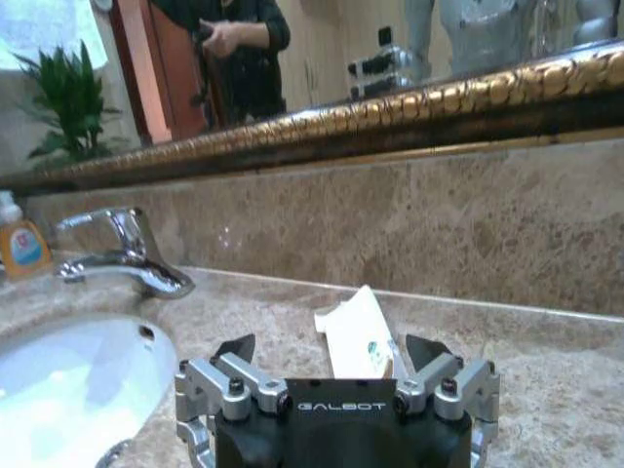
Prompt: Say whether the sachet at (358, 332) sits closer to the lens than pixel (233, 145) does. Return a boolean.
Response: true

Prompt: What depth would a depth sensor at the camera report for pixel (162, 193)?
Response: 62.4 cm

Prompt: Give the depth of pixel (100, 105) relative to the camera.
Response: 107.0 cm

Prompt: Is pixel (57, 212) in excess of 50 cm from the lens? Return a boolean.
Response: true

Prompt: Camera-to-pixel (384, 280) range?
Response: 39.8 cm

